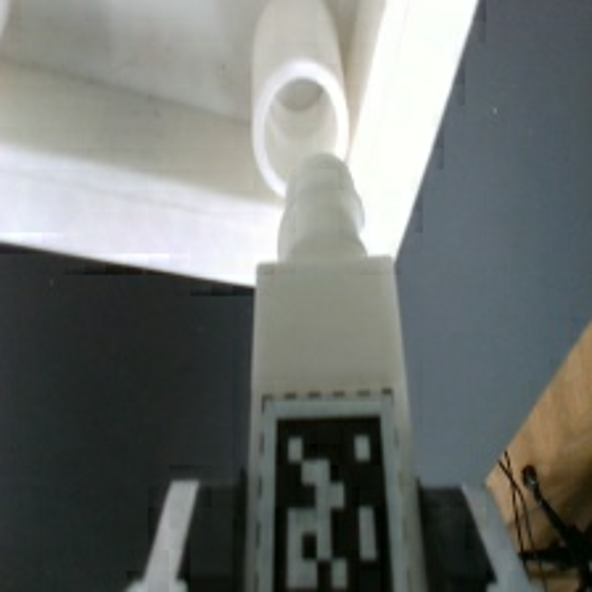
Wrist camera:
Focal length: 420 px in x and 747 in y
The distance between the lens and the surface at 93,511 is 31 cm.
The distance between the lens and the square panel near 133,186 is 15 cm.
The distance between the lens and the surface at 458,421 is 29 cm.
